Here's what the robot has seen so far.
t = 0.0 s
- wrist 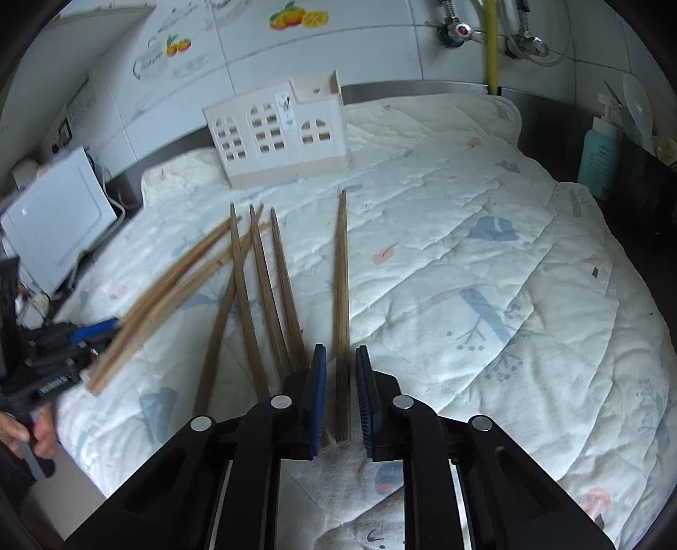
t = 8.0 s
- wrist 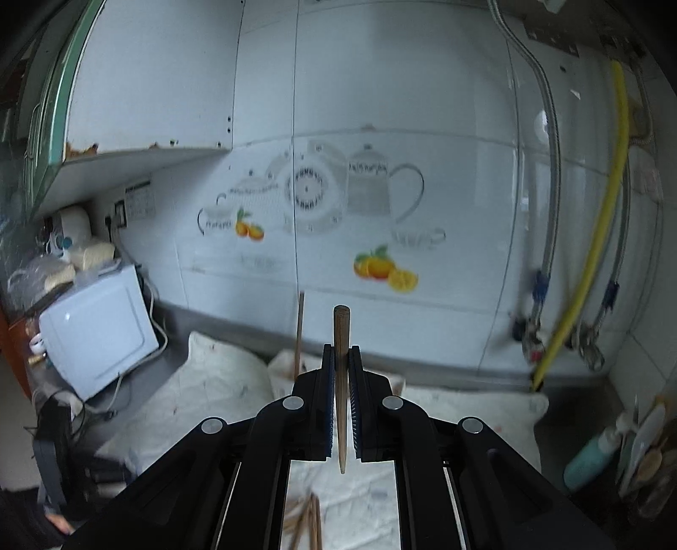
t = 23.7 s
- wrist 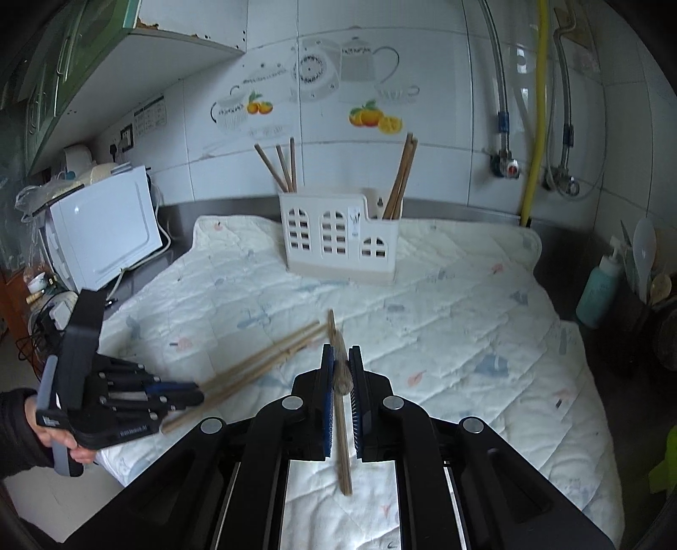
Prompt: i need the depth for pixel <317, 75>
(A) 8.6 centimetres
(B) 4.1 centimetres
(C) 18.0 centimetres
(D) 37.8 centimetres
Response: D

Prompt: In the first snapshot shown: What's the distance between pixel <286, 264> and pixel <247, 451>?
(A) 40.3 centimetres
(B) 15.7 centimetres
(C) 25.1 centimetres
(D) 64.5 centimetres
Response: B

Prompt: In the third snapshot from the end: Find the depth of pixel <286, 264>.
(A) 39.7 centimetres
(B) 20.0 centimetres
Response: B

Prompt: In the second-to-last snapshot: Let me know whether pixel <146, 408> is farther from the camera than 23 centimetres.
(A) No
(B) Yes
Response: B

